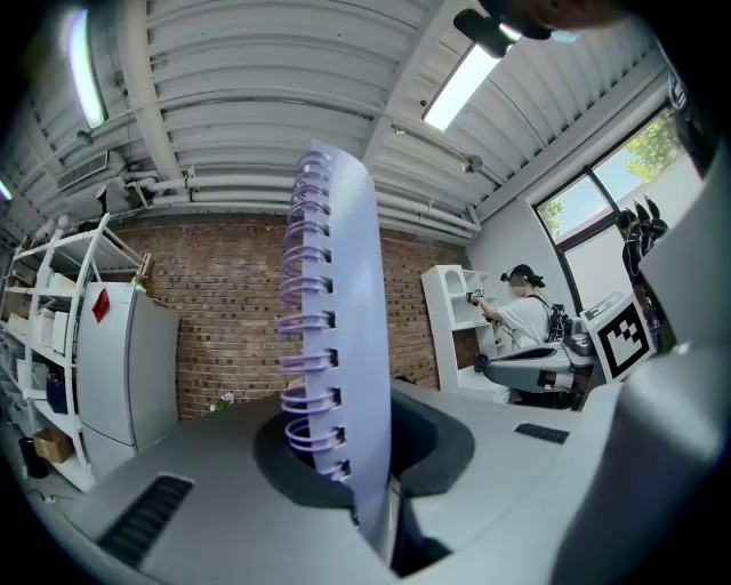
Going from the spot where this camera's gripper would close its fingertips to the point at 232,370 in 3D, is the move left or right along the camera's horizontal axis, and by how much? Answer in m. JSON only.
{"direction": "left", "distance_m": 0.979}

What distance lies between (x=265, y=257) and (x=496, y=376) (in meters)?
1.641

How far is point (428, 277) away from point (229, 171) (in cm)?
232.6

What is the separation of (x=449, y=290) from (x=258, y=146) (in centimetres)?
235.7

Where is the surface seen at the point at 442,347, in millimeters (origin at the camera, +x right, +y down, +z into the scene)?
(751, 525, 1537)

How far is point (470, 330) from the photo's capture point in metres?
1.876

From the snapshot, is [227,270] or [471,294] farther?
[471,294]

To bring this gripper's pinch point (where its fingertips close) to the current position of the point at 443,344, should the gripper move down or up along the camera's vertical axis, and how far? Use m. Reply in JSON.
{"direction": "down", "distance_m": 0.433}

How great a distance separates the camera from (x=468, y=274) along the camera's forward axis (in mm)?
1863

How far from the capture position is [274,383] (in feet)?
3.660

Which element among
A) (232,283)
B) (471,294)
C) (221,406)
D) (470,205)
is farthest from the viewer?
(470,205)

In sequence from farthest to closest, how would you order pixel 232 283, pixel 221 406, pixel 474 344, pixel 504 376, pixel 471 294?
1. pixel 474 344
2. pixel 471 294
3. pixel 232 283
4. pixel 221 406
5. pixel 504 376

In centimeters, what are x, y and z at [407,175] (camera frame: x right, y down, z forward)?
(47.2, -130.4, 166.0)

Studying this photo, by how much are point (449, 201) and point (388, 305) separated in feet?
5.600

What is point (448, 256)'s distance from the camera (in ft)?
7.441

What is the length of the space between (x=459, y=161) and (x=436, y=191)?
1.518 ft

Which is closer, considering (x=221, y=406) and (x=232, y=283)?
(x=221, y=406)

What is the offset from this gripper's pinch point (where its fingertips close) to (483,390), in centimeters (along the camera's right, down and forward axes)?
(91.4, 69.6, 96.7)

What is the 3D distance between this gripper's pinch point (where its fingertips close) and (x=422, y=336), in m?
1.729

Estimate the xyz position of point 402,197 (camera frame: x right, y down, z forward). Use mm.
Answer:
(466, -1176, 1920)

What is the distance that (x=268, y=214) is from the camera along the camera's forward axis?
4.978 feet

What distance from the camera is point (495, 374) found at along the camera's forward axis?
0.168 metres

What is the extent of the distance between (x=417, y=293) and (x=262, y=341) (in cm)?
155.9

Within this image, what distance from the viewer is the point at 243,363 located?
107.7 cm

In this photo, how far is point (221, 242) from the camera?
1.261 meters

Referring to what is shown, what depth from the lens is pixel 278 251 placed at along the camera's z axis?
4.720 feet

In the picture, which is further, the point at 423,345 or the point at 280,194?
the point at 423,345
